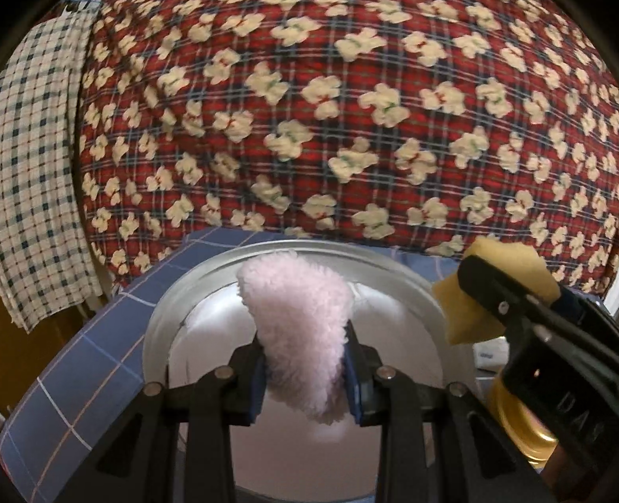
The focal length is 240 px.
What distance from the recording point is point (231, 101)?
0.346 metres

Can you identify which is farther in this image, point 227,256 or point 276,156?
point 276,156

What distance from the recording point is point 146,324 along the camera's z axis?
224mm

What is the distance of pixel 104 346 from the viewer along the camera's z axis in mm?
178

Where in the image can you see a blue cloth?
(86, 371)

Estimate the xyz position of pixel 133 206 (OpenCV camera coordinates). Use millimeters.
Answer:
(-456, -126, 503)

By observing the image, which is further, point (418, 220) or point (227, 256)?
point (418, 220)

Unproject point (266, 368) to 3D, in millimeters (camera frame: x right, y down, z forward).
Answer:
(-18, 49, 91)

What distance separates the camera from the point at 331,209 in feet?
1.377

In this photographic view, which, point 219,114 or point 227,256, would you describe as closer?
point 227,256

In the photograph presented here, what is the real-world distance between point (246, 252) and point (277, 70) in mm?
300

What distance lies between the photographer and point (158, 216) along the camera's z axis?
51.0 centimetres

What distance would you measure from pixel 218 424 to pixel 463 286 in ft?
0.378

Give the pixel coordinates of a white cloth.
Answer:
[35, 173]

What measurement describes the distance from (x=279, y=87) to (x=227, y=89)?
0.314 ft

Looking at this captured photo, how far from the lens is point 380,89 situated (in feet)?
0.986

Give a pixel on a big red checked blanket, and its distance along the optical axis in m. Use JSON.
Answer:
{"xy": [351, 114], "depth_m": 0.327}

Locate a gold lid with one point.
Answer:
[521,422]

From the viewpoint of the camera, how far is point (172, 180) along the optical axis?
47.8cm

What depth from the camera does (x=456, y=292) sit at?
0.362ft

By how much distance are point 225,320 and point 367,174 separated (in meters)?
0.302
